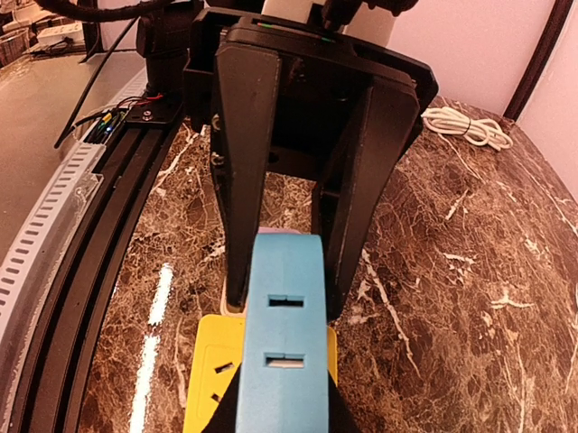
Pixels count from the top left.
### How far back from the lens is point (x=419, y=376) (mm)? Reply in plain English.
Somewhere near 199 mm.

### Given 1000 mm, is point (x=439, y=48) nearer the camera than that?
Yes

### Depth ordering question: point (x=298, y=78) in front of point (x=141, y=171) relative to the camera?
Yes

### Between point (x=433, y=335) and point (x=141, y=171), what's the distance (mm)? Reply in plain English.
It comes to 324 mm.

### Which has the larger distance to the camera, point (x=297, y=107) or point (x=115, y=350)? Reply in plain English.
Farther: point (x=115, y=350)

### Please compute the straight-line distance between point (x=297, y=107) and point (x=419, y=376). Use mm. Reply in plain English.
The distance is about 210 mm.

### Estimate the camera's range to point (x=433, y=335). Use mm. Reply in plain English.
I'd say 224 mm.

